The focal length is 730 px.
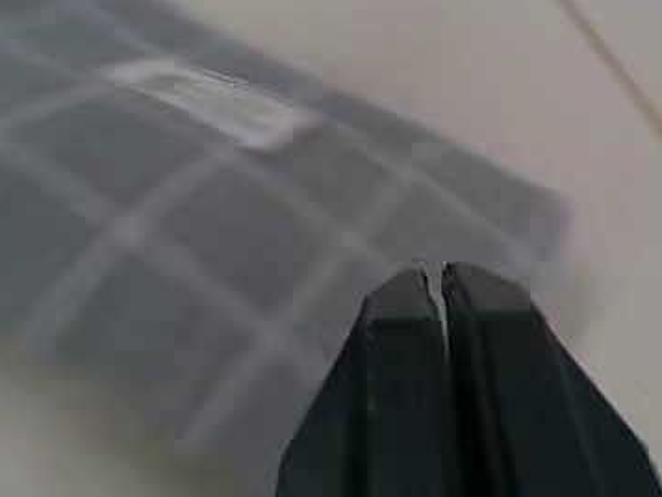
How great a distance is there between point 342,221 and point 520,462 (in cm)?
13.6

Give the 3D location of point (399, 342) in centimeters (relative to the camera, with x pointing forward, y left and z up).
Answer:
(7.0, -0.7, -0.9)

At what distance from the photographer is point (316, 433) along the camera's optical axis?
0.222 ft

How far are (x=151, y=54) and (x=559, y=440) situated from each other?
20.1 cm

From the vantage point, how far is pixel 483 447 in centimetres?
6.2

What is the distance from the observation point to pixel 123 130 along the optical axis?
0.196 meters

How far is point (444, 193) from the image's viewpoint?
212mm

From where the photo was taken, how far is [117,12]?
24.6cm

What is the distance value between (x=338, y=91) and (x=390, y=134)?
2.6cm

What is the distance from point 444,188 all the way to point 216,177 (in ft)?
0.218

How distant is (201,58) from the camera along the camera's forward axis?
0.238 metres

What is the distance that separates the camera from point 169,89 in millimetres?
216

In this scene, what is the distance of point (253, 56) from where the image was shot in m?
0.246

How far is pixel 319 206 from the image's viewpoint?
0.193 m

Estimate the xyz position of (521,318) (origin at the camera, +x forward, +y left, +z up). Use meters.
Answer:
(0.073, -0.019, -0.007)

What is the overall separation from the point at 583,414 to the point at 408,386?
0.016 m

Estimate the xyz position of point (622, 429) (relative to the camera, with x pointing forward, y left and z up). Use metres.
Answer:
(0.064, -0.026, -0.016)
